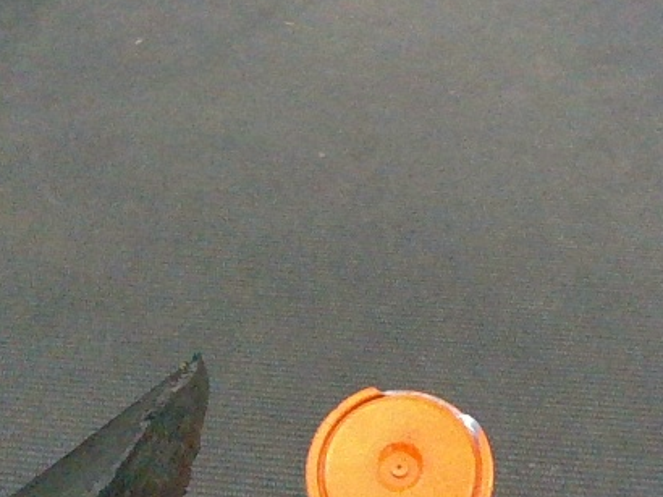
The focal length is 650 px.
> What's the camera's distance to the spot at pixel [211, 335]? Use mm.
Approximately 288 millimeters
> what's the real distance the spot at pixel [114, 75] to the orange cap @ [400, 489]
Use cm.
Approximately 37.0 centimeters
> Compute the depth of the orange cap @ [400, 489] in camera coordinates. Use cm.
Approximately 15.3 centimeters
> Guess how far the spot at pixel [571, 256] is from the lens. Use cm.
Approximately 30.2 centimeters
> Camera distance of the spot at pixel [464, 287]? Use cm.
Approximately 29.4 centimeters
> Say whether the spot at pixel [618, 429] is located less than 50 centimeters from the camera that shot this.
Yes
